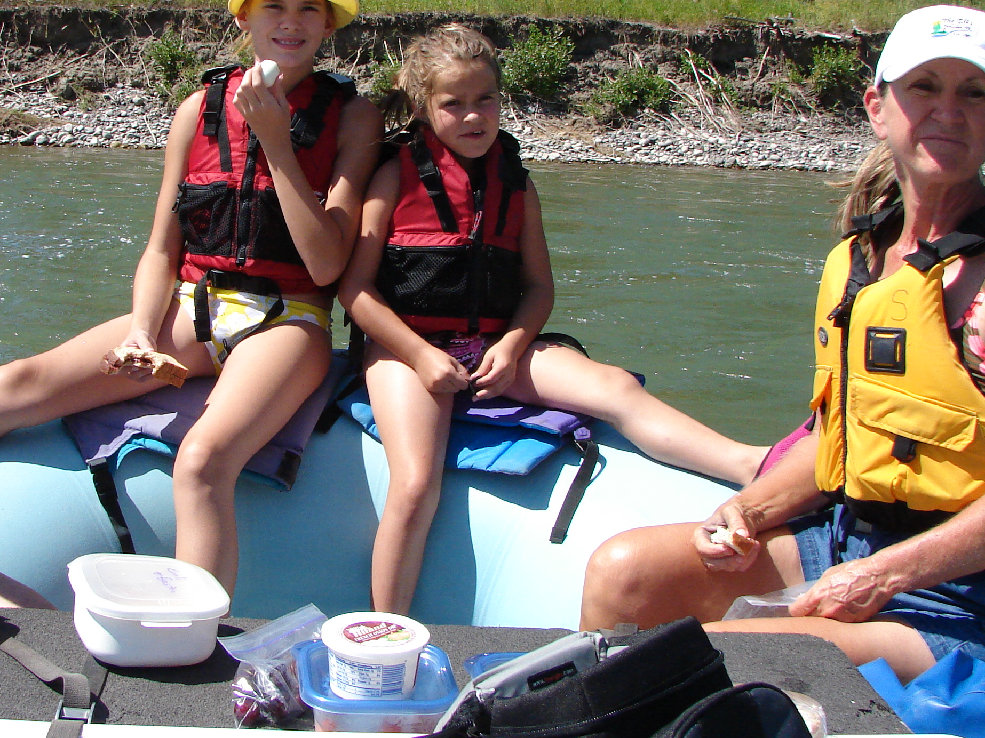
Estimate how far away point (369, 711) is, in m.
1.183
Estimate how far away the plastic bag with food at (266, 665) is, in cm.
125.6
